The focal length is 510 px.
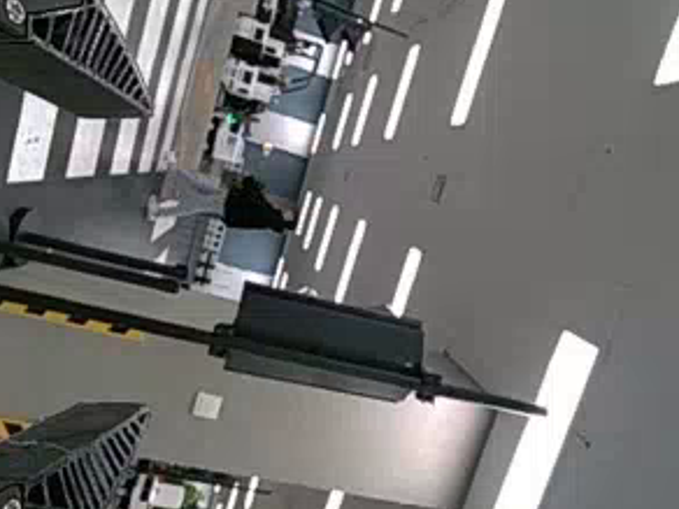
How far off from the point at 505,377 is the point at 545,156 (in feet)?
4.269

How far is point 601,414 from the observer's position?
80.32 inches

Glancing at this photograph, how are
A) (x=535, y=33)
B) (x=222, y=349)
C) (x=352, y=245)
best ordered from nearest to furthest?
(x=222, y=349), (x=535, y=33), (x=352, y=245)

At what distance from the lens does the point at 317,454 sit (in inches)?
101.62

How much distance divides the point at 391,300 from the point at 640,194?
2.859 meters

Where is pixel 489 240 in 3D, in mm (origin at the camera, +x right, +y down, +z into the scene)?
(990, -92, 3332)

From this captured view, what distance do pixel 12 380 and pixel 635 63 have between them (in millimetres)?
3282

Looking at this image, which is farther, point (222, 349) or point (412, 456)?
point (412, 456)

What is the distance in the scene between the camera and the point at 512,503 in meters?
2.386

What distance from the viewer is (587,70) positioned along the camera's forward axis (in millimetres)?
2779

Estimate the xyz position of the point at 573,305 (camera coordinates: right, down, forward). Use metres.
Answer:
(1.110, 0.244, 2.389)

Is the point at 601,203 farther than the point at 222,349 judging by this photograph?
Yes

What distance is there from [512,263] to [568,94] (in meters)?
1.021

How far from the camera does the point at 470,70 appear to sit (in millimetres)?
4380

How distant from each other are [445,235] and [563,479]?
2207 millimetres

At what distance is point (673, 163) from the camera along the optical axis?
2.042m

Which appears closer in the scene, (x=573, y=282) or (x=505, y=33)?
(x=573, y=282)

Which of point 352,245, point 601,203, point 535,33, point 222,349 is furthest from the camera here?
point 352,245

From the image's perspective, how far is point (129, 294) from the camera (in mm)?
2522

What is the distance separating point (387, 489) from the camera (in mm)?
2682

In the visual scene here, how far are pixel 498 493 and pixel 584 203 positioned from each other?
5.005 ft

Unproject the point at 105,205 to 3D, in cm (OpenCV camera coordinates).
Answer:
(-188.2, -39.4, 402.7)

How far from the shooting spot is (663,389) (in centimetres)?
180.0
